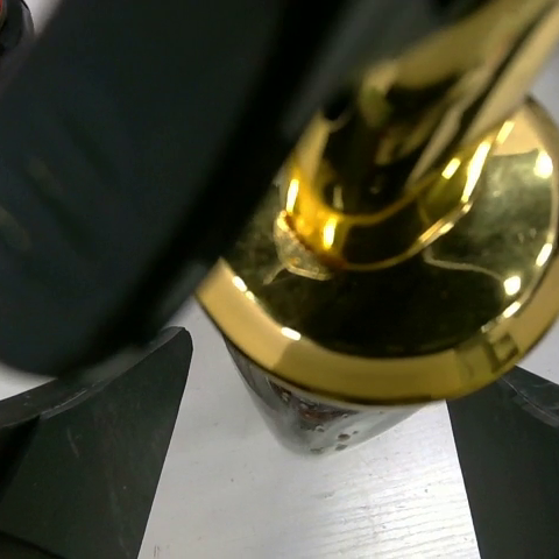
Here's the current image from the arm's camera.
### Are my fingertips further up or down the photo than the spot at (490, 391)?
up

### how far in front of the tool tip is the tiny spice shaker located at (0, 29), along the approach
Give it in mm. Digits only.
142

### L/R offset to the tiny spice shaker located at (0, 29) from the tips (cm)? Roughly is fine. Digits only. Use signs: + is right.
-15

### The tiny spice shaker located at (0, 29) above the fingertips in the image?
yes

